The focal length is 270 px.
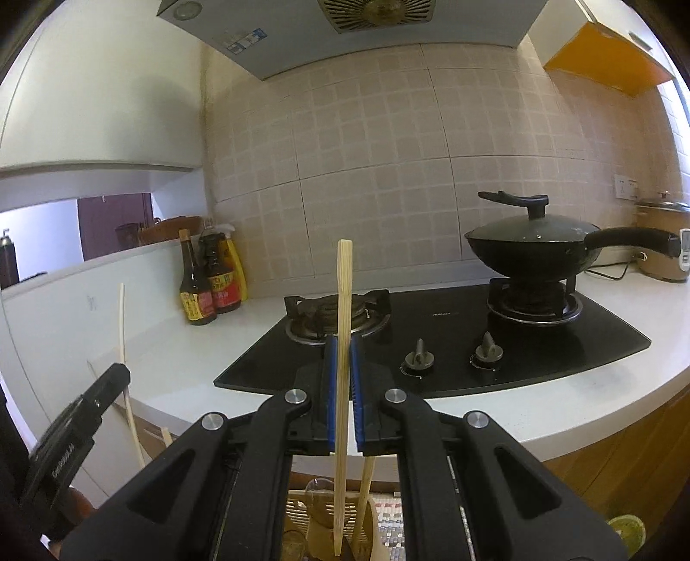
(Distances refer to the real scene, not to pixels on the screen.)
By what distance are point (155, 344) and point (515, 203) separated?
87.6 centimetres

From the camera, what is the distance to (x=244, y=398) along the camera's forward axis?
0.329 meters

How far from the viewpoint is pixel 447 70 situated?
1.854 ft

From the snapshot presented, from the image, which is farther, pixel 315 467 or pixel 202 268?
pixel 202 268

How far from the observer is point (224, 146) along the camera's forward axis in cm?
78.1

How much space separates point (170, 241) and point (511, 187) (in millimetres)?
1011

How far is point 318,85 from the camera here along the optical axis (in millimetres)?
663

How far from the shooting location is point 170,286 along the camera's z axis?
653 mm

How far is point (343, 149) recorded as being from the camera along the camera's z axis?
706 mm

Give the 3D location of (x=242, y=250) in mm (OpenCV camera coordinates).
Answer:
(-348, -102, 862)

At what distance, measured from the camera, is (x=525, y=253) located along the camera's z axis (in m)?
0.343

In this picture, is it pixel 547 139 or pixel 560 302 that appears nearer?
pixel 560 302

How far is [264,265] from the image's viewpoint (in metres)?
0.857

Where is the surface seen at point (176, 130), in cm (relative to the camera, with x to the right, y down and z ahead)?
(-55.7, -49.7, 64.7)

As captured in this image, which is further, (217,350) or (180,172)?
(180,172)

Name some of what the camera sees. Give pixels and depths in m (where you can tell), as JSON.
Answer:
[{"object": "black gas hob", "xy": [431, 340], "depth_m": 0.408}, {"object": "rice cooker", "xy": [658, 267]}, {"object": "beige slotted utensil holder", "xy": [302, 508]}, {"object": "black lidded wok", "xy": [534, 245], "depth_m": 0.319}, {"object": "white counter", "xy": [172, 367], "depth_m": 0.432}]

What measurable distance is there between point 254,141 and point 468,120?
2.202 feet

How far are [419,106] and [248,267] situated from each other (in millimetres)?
755
